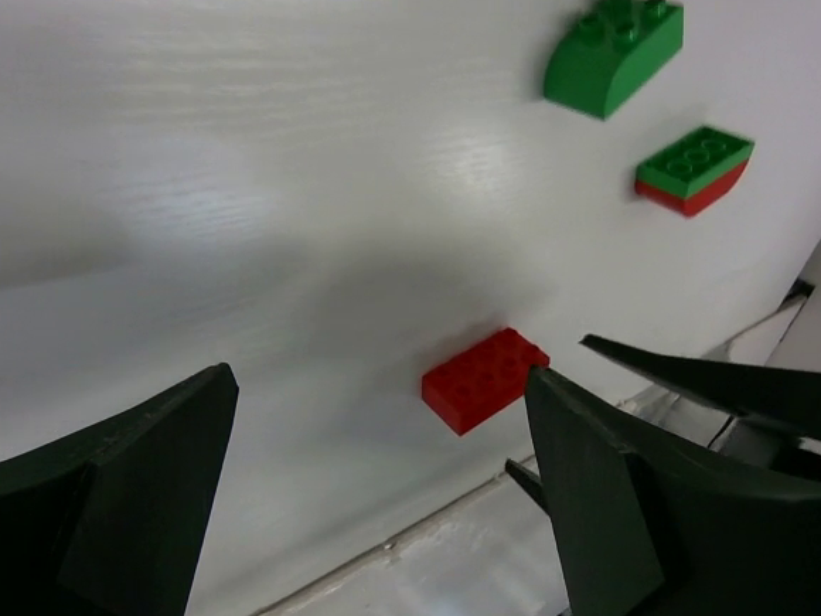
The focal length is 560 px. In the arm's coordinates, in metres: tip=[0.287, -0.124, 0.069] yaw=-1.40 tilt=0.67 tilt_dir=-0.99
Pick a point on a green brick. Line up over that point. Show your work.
Green brick: at (626, 38)
Where the gripper would land: (267, 270)
Offset right in the picture ~ 0.140 m
Offset up in the picture ~ 0.064 m
Picture right, in the arm's axes = (cos(yaw), sin(yaw)) = (cos(-1.40), sin(-1.40)) = (0.170, -0.985)
Picture up, in the arm's axes = (-sin(yaw), cos(yaw)) = (0.985, 0.170)
Move = offset right * picture right + offset up * picture up = 0.140 * (0.170, -0.985) + 0.064 * (0.985, 0.170) = (0.087, -0.127) m
Target = tip + move = (0.287, -0.124) + (0.087, -0.127) = (0.374, -0.251) m
Distance to move = sqrt(0.087**2 + (-0.127)**2) = 0.154 m
Lined up before the move (within 0.02 m)? 0.154 >= 0.02, so no
